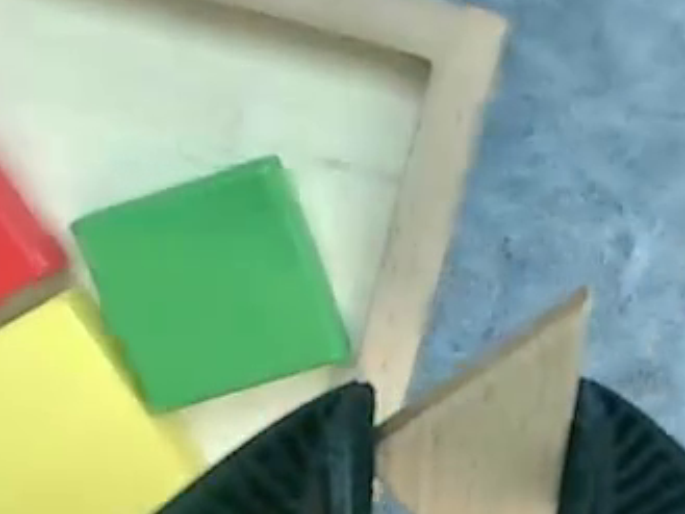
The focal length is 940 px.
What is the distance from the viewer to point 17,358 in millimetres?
164

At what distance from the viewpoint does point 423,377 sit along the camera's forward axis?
0.544 ft

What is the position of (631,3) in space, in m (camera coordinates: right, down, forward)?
(0.045, -0.040, 0.143)

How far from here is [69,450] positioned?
6.59 inches

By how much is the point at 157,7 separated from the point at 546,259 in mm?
75

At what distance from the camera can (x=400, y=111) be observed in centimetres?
15.2

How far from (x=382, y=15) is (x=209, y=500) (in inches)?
3.03

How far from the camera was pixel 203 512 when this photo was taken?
99mm

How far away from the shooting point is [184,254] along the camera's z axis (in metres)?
0.155

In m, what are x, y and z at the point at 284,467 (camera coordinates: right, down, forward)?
(-0.006, 0.023, 0.107)

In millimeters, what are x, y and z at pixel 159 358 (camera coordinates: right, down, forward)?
(-30, 17, 160)

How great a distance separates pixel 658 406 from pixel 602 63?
0.200ft

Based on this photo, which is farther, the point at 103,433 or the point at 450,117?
the point at 103,433

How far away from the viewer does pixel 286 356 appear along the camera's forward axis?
0.157 metres

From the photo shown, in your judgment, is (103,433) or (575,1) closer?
(575,1)

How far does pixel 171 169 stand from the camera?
0.160 meters

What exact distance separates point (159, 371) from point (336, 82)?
56 mm

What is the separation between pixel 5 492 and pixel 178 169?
0.210 feet

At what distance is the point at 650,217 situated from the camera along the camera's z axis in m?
0.152
